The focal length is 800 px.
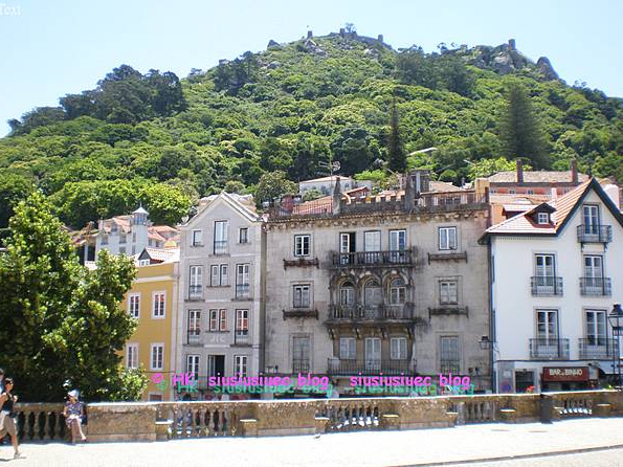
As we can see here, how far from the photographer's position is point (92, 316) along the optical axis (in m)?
25.1

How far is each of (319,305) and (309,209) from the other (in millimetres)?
6136

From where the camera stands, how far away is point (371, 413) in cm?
2494

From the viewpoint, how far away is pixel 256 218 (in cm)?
4965

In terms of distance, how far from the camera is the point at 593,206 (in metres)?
42.9

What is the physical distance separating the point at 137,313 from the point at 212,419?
3019cm

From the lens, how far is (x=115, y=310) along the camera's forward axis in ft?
85.9

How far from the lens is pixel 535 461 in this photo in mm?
19535

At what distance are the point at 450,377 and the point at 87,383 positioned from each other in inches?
894

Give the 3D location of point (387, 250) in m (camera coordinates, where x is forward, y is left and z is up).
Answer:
(45.50, -4.36, -0.99)

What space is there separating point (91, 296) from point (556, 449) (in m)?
14.8

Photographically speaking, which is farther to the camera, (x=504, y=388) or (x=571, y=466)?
(x=504, y=388)

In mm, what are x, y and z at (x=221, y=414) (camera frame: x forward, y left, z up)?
(23186, 2616, -5248)

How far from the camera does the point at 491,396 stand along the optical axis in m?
26.9

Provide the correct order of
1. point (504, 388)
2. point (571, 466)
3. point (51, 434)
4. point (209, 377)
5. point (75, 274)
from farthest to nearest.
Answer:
point (209, 377), point (504, 388), point (75, 274), point (51, 434), point (571, 466)

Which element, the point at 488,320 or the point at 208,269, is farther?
the point at 208,269

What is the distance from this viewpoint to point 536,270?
4179 centimetres

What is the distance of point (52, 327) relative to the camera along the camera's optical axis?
25354 millimetres

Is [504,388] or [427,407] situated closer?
[427,407]

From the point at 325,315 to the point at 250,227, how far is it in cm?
749

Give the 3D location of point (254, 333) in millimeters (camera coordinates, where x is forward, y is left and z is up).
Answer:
(48092, 3407, -6026)

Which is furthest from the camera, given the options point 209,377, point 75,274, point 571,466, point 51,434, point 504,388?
point 209,377

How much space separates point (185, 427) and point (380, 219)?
25.5m
